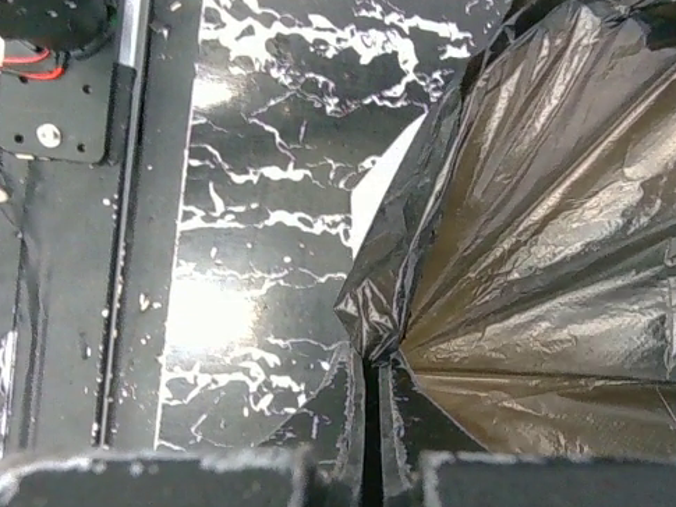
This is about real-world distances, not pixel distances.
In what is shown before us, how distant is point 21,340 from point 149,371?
0.09 meters

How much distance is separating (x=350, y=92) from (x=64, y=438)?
0.33m

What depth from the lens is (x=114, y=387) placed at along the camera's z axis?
417mm

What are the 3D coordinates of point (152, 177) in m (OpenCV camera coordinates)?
(-0.135, -0.055, 0.414)

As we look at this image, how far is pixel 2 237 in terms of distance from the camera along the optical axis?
15.70 inches

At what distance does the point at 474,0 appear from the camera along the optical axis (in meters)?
0.42

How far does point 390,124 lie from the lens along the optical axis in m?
0.42

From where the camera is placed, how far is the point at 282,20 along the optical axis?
1.353 ft

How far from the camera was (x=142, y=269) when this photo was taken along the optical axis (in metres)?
0.42

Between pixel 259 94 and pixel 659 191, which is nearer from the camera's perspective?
pixel 659 191

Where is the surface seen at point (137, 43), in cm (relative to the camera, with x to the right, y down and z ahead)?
(-14.1, -14.8, 40.6)

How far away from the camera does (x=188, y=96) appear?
413 millimetres

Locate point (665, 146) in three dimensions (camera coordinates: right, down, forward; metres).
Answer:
(0.140, -0.046, 0.224)

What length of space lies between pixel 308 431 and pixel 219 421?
358 mm

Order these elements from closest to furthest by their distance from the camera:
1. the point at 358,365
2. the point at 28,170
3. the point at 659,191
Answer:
the point at 358,365
the point at 659,191
the point at 28,170

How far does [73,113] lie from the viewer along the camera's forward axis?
394 mm

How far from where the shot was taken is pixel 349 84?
417 mm

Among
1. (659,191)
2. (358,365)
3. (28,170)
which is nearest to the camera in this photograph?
(358,365)

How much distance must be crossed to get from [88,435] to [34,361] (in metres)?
0.07

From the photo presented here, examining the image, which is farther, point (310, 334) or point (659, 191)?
point (310, 334)

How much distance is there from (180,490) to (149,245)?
1.322ft

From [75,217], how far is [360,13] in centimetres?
25.5

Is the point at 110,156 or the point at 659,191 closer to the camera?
the point at 659,191
